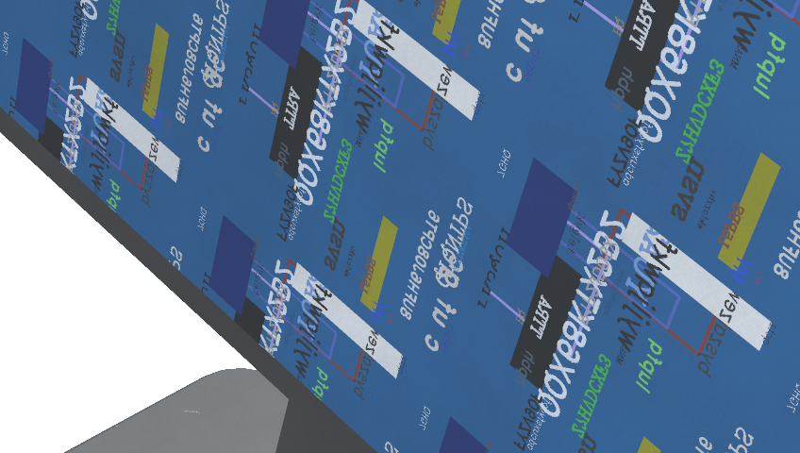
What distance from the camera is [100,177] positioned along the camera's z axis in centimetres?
71.1

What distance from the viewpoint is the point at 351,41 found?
0.597 metres

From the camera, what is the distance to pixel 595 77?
0.537m

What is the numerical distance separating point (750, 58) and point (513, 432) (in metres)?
0.153

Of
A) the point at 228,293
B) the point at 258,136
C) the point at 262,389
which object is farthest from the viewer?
the point at 262,389

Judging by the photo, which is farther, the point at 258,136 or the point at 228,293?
the point at 228,293

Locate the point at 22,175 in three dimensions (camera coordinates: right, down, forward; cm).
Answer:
(-15.4, -2.1, 90.5)

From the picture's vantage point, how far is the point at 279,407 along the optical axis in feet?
2.709

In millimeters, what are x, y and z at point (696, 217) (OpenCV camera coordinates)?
(71, -2, 530)

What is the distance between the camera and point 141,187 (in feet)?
2.284

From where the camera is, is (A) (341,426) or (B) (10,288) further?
(B) (10,288)

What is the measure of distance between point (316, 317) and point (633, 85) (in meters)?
0.162

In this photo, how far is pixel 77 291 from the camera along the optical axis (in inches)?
33.97

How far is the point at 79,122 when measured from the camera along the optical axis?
2.321 ft

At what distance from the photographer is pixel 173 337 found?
2.805 ft

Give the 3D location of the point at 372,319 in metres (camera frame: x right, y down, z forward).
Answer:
(-0.008, 0.027, 0.637)

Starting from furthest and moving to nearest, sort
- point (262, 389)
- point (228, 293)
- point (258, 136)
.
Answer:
point (262, 389) > point (228, 293) > point (258, 136)

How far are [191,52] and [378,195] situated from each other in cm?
7.9

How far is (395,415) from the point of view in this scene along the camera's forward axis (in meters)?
0.646

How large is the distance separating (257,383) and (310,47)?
0.815ft

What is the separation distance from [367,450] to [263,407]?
0.543 ft

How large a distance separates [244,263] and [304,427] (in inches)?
2.42
